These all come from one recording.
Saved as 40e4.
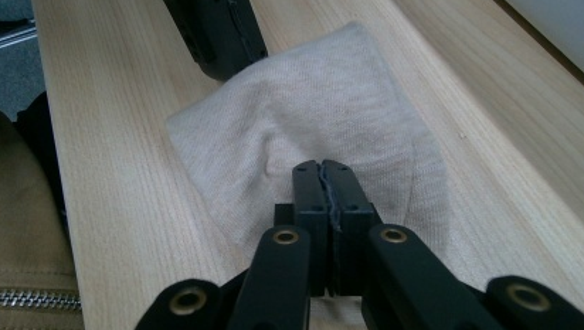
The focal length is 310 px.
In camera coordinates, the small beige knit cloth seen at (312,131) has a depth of 0.092 m.
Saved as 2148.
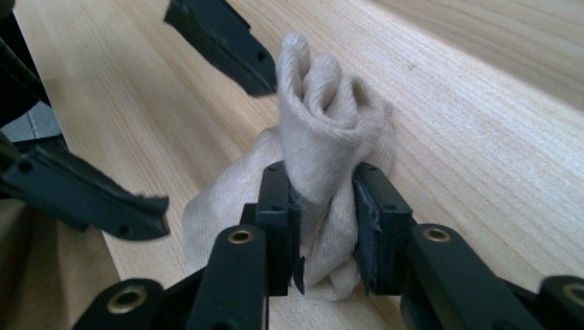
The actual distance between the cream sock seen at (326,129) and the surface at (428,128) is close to 0.063 m.
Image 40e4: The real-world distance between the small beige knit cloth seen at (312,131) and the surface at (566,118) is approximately 0.114 m.
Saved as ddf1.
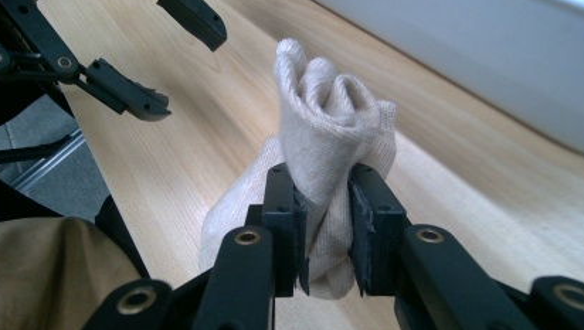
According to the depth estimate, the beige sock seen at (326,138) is 0.074 m from the camera.
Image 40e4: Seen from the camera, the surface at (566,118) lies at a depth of 0.127 m.
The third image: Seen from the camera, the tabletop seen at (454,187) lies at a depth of 0.164 m.
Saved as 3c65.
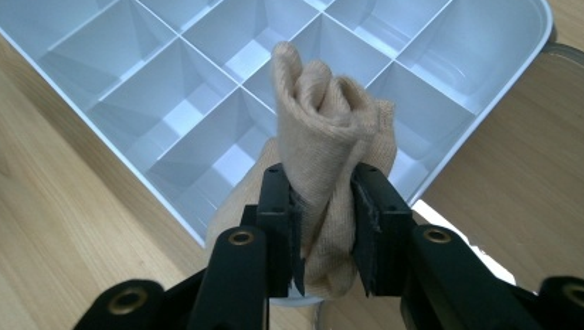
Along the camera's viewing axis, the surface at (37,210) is 0.238 m out.
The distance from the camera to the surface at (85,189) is 0.242 m.
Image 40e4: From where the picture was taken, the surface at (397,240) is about 0.061 m away.
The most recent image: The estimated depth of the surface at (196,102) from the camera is 0.257 m.
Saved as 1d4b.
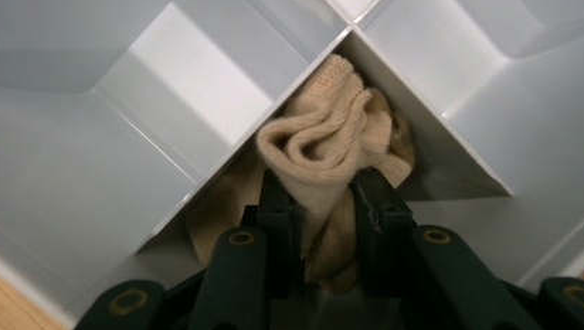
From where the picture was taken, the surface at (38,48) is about 0.090 m away.
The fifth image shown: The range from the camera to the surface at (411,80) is 0.127 m.
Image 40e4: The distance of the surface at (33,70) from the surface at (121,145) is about 1.196 m.
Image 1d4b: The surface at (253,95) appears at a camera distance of 0.126 m.
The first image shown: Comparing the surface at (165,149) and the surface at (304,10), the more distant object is the surface at (304,10).
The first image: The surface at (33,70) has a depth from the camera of 0.999 m.
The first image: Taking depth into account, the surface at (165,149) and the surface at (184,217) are 0.032 m apart.
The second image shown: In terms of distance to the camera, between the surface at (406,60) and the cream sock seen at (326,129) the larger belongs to the surface at (406,60).
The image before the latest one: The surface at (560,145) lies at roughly 0.227 m from the camera.
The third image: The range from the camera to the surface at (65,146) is 1.248 m.
